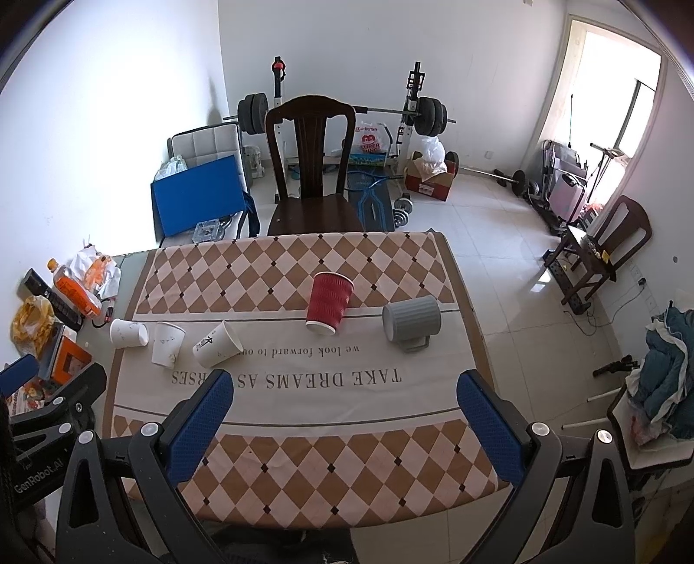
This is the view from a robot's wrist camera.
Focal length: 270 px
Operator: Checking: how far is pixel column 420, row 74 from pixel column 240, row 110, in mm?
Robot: About 1322 millimeters, straight-line.
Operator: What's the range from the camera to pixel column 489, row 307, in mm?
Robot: Depth: 1508 millimeters.
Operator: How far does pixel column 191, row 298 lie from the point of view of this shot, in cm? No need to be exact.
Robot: Estimated at 60 centimeters.
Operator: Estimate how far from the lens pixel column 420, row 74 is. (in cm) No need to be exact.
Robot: Somewhere near 140 centimeters.
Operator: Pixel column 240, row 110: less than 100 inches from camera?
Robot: Yes.
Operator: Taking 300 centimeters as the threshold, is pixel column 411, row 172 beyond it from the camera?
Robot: No.
